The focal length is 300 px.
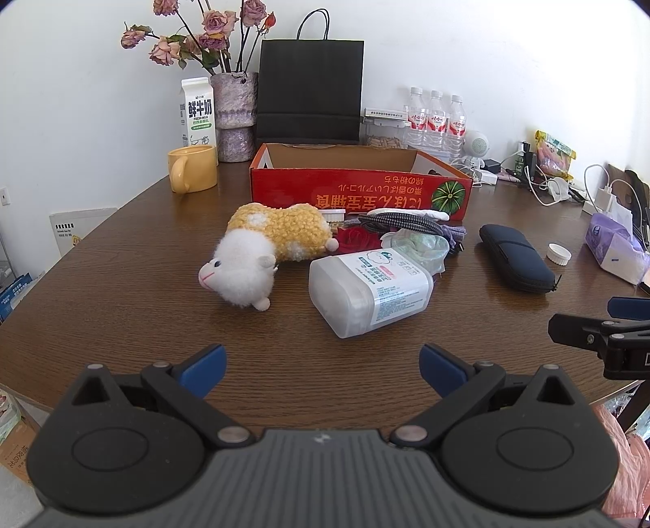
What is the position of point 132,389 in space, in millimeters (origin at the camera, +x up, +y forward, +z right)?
(-38, 77, -61)

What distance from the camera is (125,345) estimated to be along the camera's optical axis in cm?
20.2

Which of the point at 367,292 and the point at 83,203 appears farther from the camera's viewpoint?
the point at 83,203

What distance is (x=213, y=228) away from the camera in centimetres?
38.2

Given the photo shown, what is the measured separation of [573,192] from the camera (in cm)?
71.3

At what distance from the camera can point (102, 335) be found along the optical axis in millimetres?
207

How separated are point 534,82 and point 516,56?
0.358ft

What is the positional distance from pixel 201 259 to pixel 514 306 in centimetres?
33.6

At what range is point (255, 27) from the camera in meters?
0.607

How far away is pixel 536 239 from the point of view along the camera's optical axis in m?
0.416

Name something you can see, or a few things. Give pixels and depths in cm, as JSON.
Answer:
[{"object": "brown table", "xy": [122, 284], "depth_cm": 26.9}, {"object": "plush sheep", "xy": [260, 252], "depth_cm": 24.5}]

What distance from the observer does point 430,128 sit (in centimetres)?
73.5

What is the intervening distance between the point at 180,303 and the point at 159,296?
1.10 inches

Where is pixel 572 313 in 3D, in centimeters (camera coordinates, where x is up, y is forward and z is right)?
(-4.7, 25.4, 28.0)

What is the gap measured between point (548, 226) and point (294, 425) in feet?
1.943

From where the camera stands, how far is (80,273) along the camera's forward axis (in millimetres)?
281

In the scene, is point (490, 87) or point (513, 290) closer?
point (513, 290)

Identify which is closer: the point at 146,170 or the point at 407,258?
the point at 407,258
